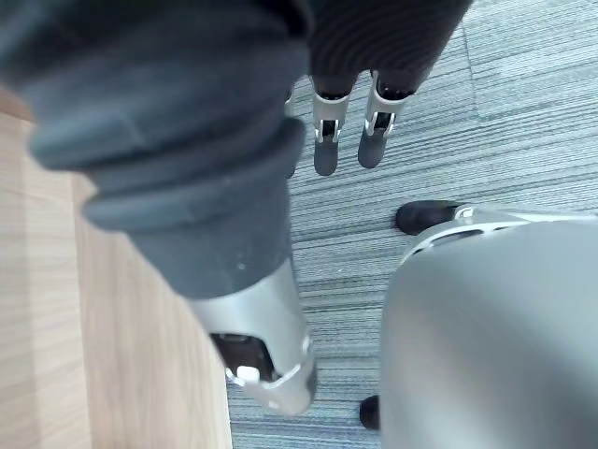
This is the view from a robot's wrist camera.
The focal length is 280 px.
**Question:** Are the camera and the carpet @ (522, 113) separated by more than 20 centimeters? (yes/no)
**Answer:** Yes

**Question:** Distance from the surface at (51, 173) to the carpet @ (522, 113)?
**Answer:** ~103.3 centimeters

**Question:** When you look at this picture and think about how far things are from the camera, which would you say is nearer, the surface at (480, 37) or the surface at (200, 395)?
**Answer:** The surface at (480, 37) is nearer.

